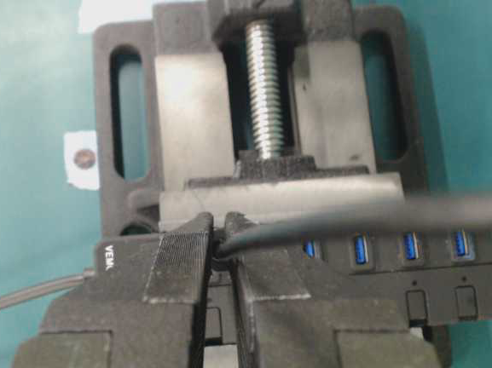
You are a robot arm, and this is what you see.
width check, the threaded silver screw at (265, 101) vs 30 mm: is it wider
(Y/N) N
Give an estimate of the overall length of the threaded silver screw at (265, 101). 6 cm.
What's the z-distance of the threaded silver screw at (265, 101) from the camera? It's roughly 24 cm from the lens.
